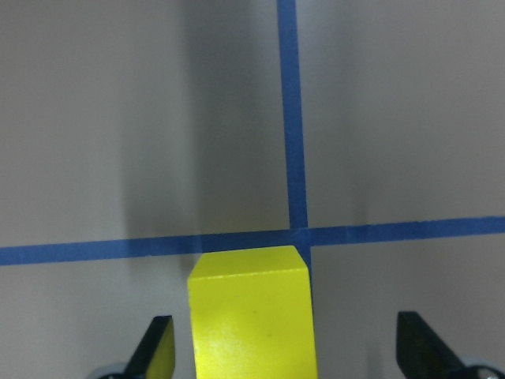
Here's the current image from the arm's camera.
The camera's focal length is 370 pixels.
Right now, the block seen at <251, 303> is 2 centimetres from the gripper tips.
